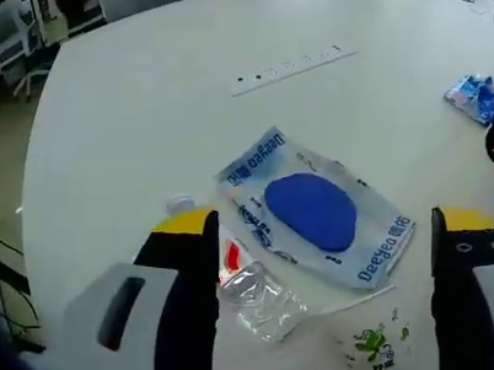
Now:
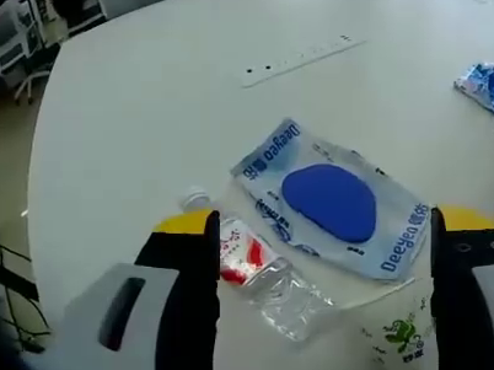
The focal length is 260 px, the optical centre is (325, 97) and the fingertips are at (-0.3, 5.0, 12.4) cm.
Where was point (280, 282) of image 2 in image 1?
[254, 286]
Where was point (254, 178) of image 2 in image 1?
[238, 185]
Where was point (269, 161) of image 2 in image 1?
[253, 169]
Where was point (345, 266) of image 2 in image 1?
[322, 273]
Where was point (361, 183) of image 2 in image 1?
[342, 193]
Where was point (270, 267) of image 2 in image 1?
[245, 271]
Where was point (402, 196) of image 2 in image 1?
[383, 207]
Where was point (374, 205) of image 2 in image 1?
[354, 216]
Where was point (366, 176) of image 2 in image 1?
[348, 186]
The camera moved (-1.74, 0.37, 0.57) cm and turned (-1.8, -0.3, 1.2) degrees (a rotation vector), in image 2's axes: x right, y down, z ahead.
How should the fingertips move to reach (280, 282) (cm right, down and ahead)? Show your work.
Same point in image 1: (254, 286)
Lens distortion: too large to triangulate
Depth by eye ≈ 15.9 cm
Right of the camera ≈ -3.4 cm
Down from the camera ≈ 14.0 cm
Offset = (right, down, depth) − fingertips = (-3.4, 14.0, 15.9) − (-0.3, 5.0, 12.4) = (-3.1, 9.0, 3.5) cm
Is that point where the fingertips would close? no
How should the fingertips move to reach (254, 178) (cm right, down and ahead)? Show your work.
Same point in image 1: (238, 185)
Lens distortion: too large to triangulate
Depth by eye ≈ 27.1 cm
Right of the camera ≈ -7.9 cm
Down from the camera ≈ 9.0 cm
Offset = (right, down, depth) − fingertips = (-7.9, 9.0, 27.1) − (-0.3, 5.0, 12.4) = (-7.6, 4.0, 14.7) cm
Is that point where the fingertips would close? no
